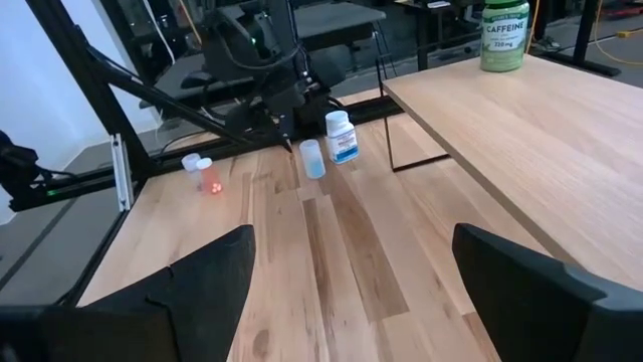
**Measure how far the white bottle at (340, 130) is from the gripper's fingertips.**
About 44.6 cm straight-line.

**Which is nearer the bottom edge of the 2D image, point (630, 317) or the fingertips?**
Point (630, 317) is closer to the bottom edge than the fingertips.

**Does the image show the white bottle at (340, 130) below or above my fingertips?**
The white bottle at (340, 130) appears above the fingertips in the image.

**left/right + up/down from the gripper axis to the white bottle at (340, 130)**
You'd move 0.9 cm to the right and 5.4 cm down.

